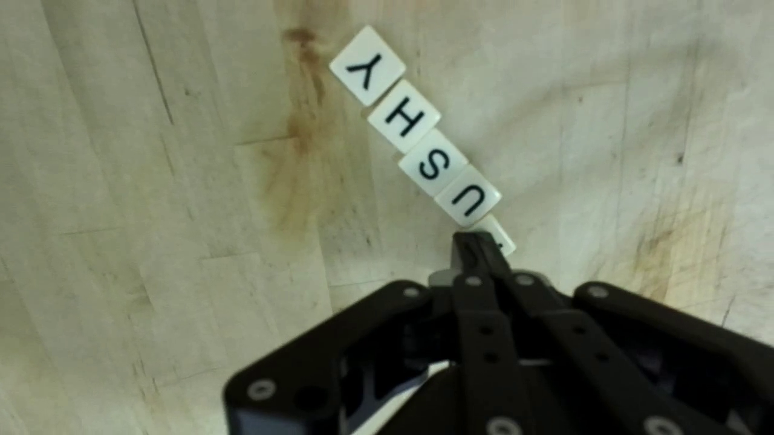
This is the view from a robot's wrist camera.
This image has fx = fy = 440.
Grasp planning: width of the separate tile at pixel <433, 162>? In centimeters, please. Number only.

1.9

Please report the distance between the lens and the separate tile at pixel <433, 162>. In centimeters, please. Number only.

15.7

